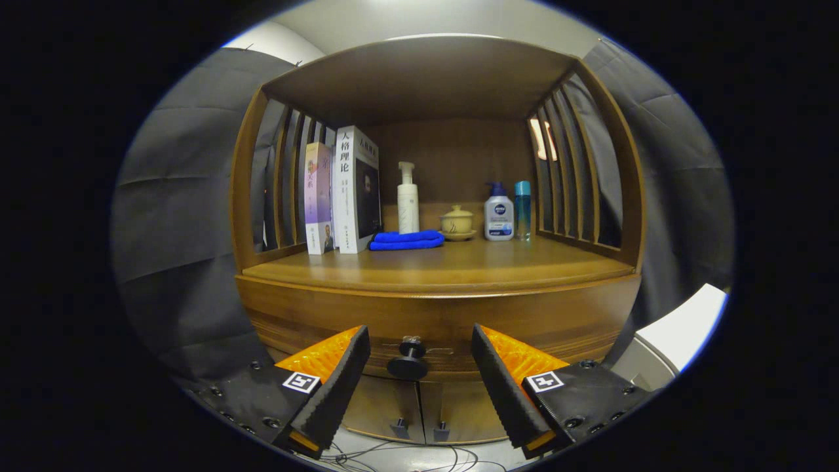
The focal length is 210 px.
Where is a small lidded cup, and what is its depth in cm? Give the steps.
Position in the image: (457, 221)
Endpoints: (440, 222), (474, 222)
Size in the image = 474 − 440 = 34 px
Actual size ≈ 7.1 cm
Distance = focal length × actual size ÷ size in the image = 210 × 7.1 ÷ 34 = 43.9 cm
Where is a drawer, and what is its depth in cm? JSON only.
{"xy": [432, 318], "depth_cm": 19.1}
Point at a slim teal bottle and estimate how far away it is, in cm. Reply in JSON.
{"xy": [522, 209], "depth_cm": 42.4}
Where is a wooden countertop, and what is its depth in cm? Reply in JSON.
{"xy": [446, 265], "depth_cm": 26.4}
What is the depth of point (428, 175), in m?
0.52
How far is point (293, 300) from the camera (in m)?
0.21
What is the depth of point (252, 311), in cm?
23.0
